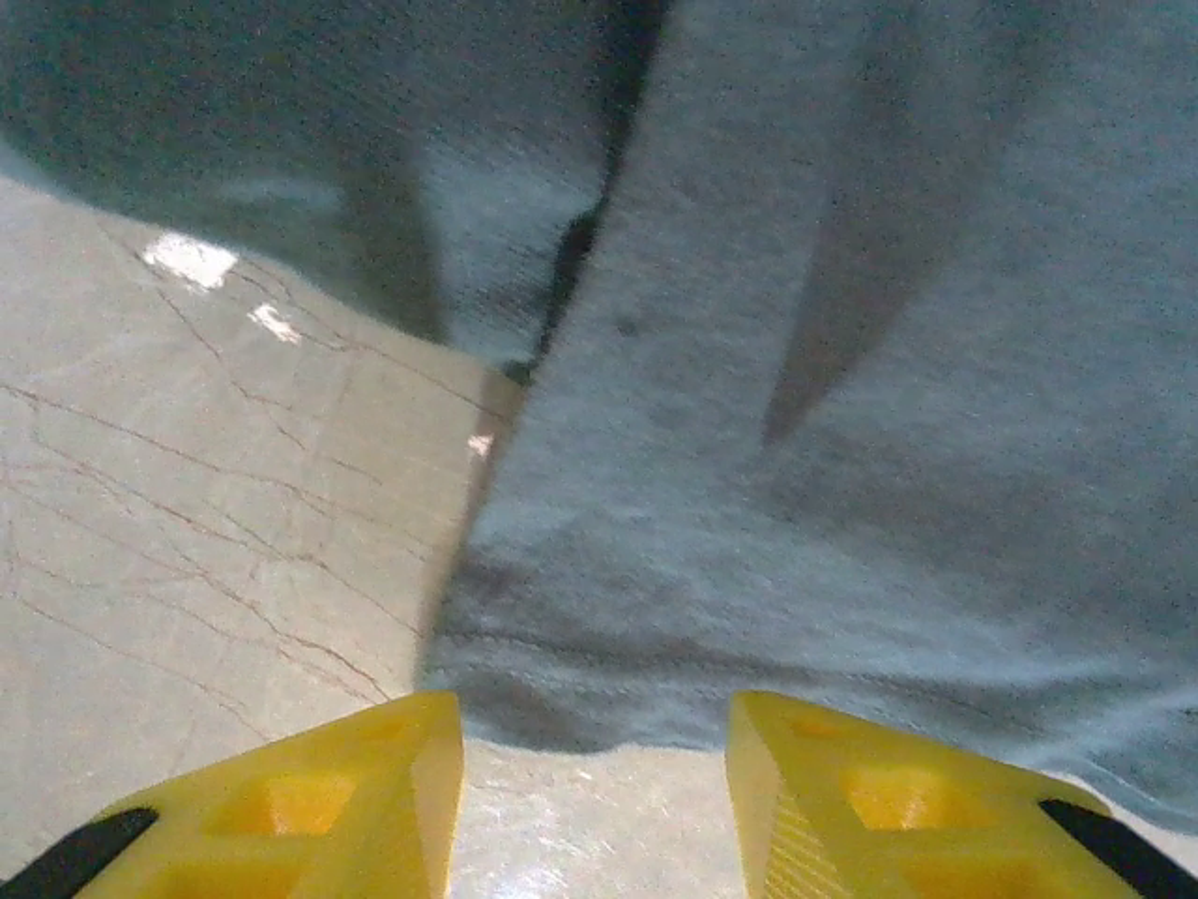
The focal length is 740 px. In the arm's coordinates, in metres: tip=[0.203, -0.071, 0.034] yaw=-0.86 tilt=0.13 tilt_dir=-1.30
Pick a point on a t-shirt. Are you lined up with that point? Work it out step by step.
T-shirt: at (843, 375)
Going straight down, the gripper lands at: (577, 619)
Gap right in the image ≈ 0.034 m
Gap up in the image ≈ 0.039 m
Image right, in the arm's axes = (cos(yaw), sin(yaw)) = (cos(-0.86), sin(-0.86)) = (0.652, -0.758)
Image up, in the arm's axes = (-sin(yaw), cos(yaw)) = (0.758, 0.652)
Move = gap right × image right + gap up × image up = 0.034 × (0.652, -0.758) + 0.039 × (0.758, 0.652) = (0.052, 0.000) m
Target = tip + move = (0.203, -0.071) + (0.052, 0.000) = (0.255, -0.071) m
Length of the move = √(0.052² + 0.000²) = 0.052 m
Lined up (within 0.02 m)? 0.052 ≥ 0.02, so no
